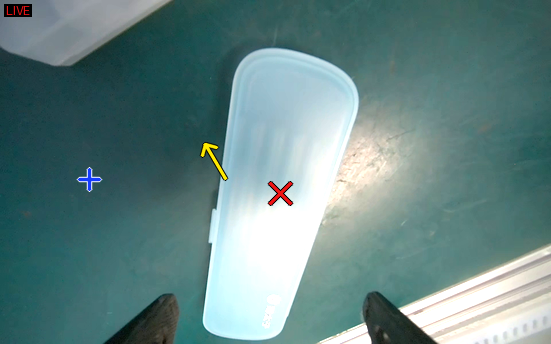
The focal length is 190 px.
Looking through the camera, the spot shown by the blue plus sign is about 13.2 centimeters away.
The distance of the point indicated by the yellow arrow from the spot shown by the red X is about 6.0 centimeters.
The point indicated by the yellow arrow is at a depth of 12.9 centimeters.
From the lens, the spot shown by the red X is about 13.7 centimeters away.
